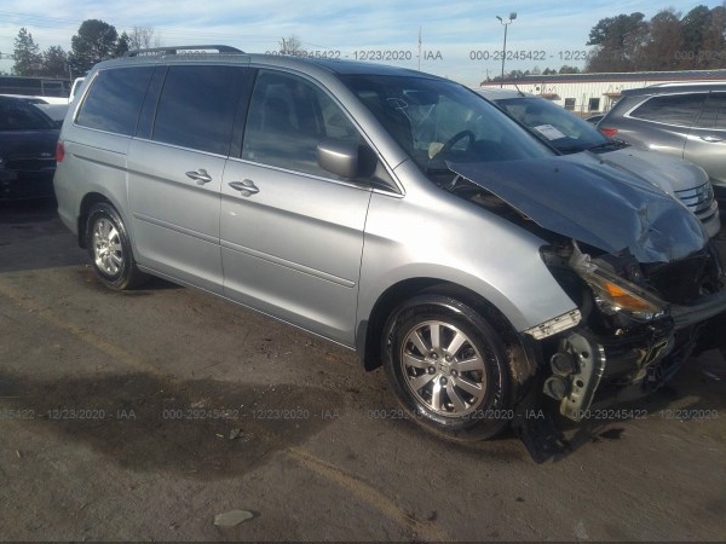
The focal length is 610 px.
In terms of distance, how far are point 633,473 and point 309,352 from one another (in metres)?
2.17

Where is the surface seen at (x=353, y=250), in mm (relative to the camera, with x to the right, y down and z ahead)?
(-50, -118, 3399)

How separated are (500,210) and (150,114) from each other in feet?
9.58

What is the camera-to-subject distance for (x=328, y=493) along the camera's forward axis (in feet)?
9.25

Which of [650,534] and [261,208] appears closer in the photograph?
[650,534]

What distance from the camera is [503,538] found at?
101 inches

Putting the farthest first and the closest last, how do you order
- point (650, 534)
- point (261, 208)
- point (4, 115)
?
point (4, 115), point (261, 208), point (650, 534)

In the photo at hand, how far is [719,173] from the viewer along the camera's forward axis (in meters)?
7.99

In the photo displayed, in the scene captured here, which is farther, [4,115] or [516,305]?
[4,115]

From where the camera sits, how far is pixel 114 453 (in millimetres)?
3070

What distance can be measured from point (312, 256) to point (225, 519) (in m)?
1.53

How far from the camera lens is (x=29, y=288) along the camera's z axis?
5456 mm

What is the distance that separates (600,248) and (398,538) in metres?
1.63

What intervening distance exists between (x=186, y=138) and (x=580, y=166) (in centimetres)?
267

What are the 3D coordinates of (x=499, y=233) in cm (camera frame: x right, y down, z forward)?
(66, -19, 298)

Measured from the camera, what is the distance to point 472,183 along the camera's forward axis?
324 cm

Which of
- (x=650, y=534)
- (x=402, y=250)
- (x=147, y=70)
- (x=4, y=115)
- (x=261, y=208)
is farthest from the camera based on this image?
(x=4, y=115)

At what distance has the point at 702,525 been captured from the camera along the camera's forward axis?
8.77 ft

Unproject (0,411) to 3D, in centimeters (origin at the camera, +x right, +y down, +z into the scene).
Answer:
(-203, 78, 342)

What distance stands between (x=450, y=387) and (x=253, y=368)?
143cm

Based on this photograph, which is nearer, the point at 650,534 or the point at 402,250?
the point at 650,534

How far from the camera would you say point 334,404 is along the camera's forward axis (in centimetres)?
361

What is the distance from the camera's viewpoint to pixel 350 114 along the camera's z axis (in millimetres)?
3506
